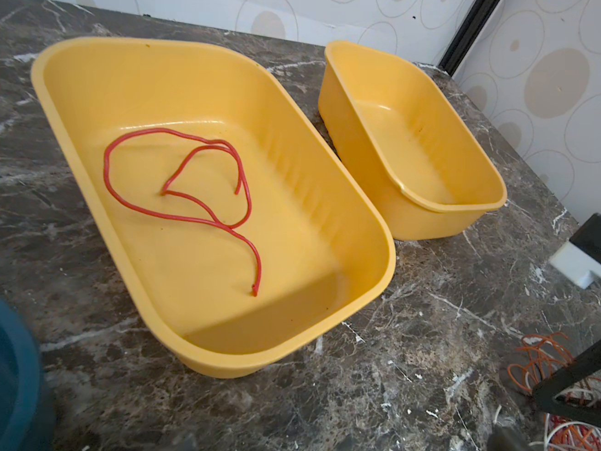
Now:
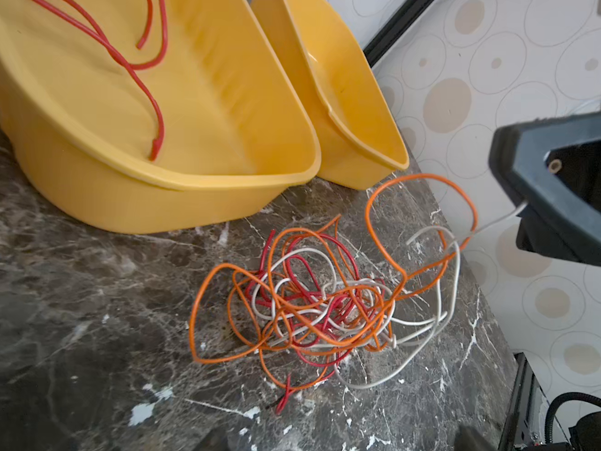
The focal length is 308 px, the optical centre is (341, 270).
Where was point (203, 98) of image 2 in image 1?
[289, 212]
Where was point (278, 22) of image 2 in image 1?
[343, 109]
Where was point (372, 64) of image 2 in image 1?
[453, 73]
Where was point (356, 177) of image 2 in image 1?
[447, 228]
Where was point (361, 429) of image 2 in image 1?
out of view
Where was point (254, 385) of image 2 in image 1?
out of view
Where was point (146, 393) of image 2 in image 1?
out of view
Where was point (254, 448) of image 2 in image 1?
out of view
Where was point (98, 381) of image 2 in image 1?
out of view
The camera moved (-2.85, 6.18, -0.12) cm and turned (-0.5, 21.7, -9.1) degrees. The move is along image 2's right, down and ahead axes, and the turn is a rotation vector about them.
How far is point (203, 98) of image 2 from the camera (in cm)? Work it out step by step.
Match in image 1: (289, 212)
Lens distortion: small, but non-square pixels can throw off triangulation
Depth ≈ 24.6 cm
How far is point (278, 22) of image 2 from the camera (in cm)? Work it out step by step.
Match in image 1: (343, 109)
Lens distortion: small, but non-square pixels can throw off triangulation
Depth ≈ 30.0 cm
